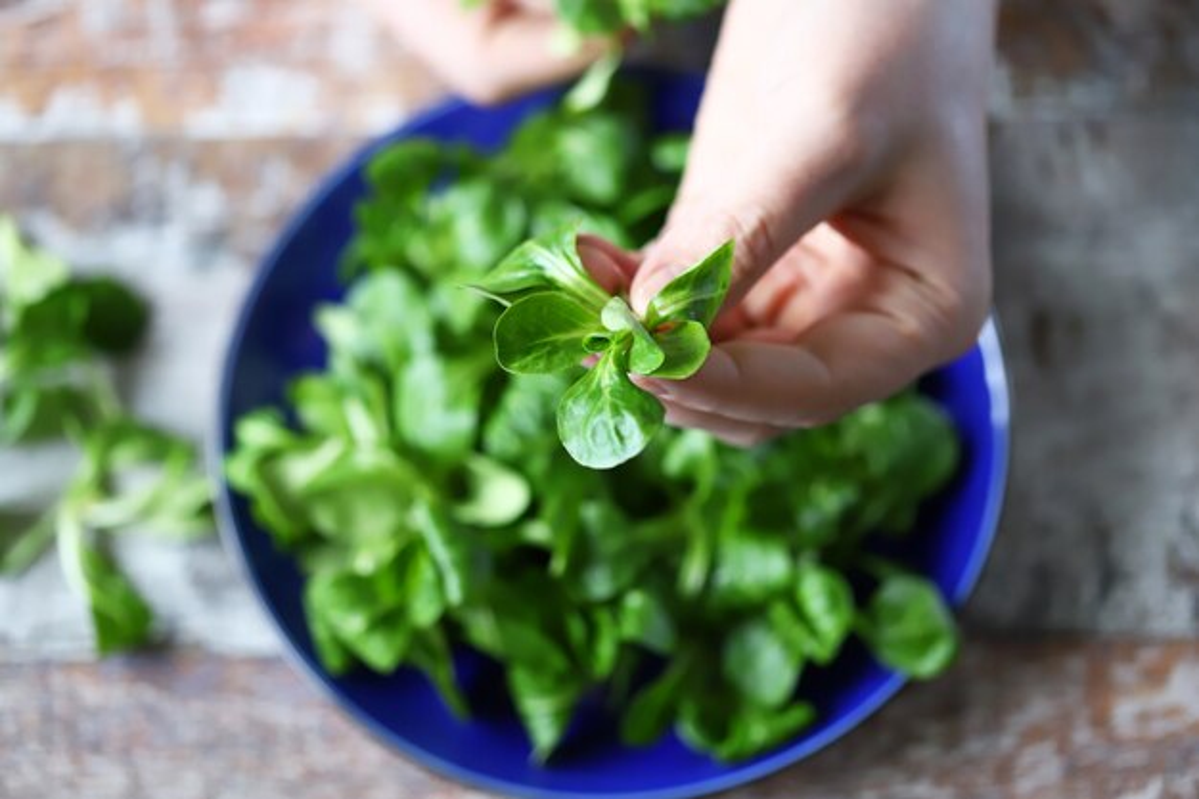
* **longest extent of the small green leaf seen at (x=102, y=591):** 0.047 m
